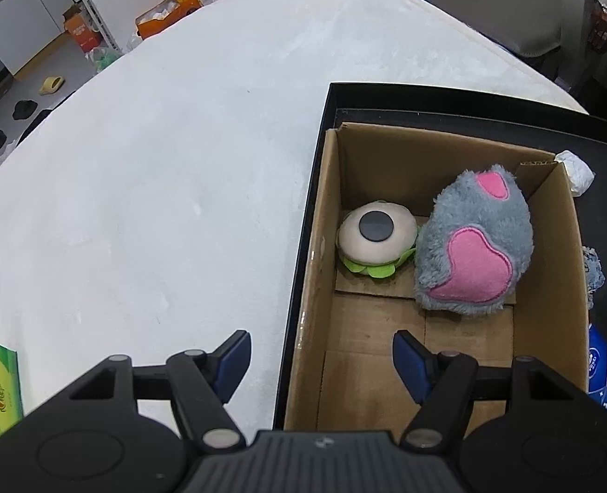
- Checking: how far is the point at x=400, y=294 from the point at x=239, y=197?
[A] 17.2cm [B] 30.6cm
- [A]
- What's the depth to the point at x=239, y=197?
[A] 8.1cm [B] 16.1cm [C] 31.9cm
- [C]
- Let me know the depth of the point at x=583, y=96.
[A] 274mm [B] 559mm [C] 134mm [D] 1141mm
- [B]
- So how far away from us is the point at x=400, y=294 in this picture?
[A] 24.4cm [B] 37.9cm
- [A]
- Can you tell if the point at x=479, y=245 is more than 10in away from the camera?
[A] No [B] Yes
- [A]
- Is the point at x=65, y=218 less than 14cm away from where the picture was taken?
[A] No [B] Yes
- [A]
